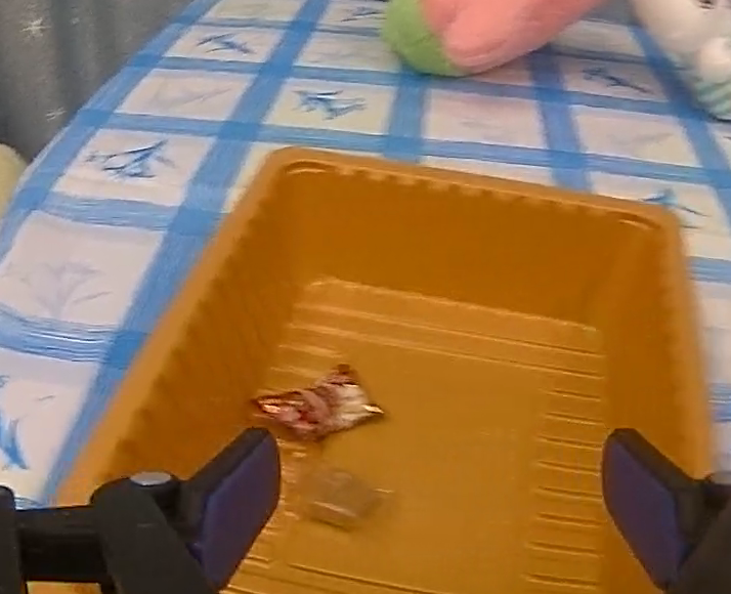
estimated depth of the surface at (198, 569) (centimeters) = 7.9
camera depth of the surface at (376, 263) (centimeters) = 40.4
viewer distance to the surface at (51, 249) (centimeters) = 42.6
the surface at (719, 309) z-depth (centimeters) = 40.4
est. distance the surface at (51, 249) to the surface at (198, 569) (centimeters) = 38.9
farther from lens, the surface at (554, 583) or the surface at (335, 216) = surface at (335, 216)
the surface at (242, 9) depth (centimeters) = 74.0
the surface at (376, 263) to the surface at (719, 309) straight line (centimeters) = 19.8
